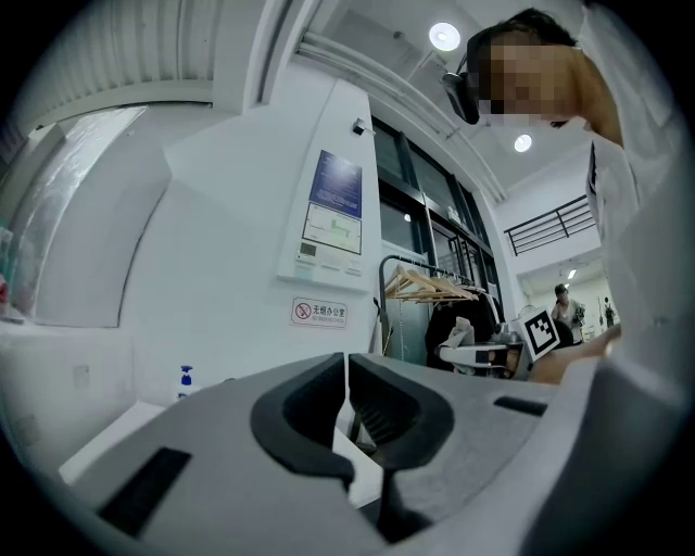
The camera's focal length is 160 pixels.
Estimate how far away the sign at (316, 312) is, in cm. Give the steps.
Physical size ≈ 24.4 cm
Opposite edges: (292, 311), (347, 315)
Apparent size = √((347 - 292)² + (315 - 311)²) = 55 px
Distance from the camera = focal length × physical size / apparent size = 160 × 24.4 / 55 = 71.0 cm
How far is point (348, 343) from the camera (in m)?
0.708
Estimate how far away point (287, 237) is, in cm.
66.2
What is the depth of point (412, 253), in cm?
167.6
